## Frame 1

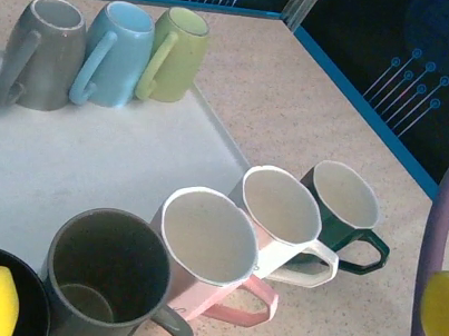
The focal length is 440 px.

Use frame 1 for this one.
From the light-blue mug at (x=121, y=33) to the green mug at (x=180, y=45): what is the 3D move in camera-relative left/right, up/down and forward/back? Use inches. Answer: 2.4 inches to the right, 0.0 inches down, 2.3 inches forward.
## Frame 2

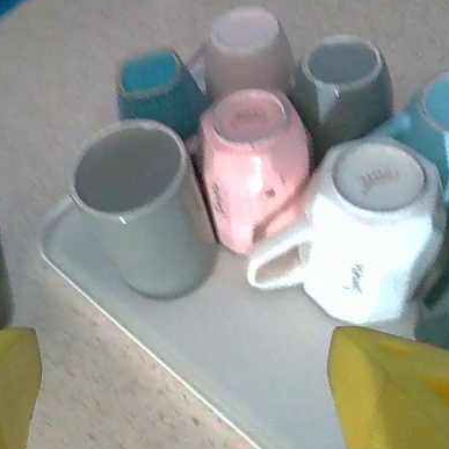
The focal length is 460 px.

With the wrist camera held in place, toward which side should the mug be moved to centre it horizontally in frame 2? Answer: Left.
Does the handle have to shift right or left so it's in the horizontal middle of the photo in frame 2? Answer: Left.
